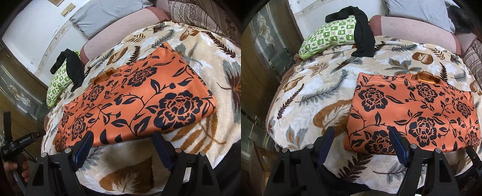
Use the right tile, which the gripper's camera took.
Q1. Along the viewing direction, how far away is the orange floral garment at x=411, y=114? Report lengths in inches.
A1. The camera is 7.8 in from the orange floral garment at x=411, y=114.

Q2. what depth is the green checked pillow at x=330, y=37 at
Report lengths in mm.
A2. Close to 428 mm.

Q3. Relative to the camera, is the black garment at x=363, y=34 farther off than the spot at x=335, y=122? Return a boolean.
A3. True

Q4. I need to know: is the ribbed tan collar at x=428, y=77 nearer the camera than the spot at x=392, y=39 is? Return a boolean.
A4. True

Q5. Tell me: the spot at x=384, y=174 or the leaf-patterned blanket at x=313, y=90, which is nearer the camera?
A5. The spot at x=384, y=174, by the look of it.

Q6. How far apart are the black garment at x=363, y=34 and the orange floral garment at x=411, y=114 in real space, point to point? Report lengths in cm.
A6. It's about 48.5 cm.

